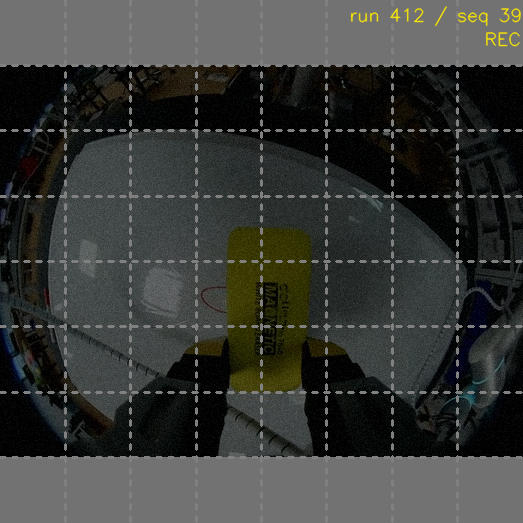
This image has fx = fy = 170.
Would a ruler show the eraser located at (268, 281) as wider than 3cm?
Yes.

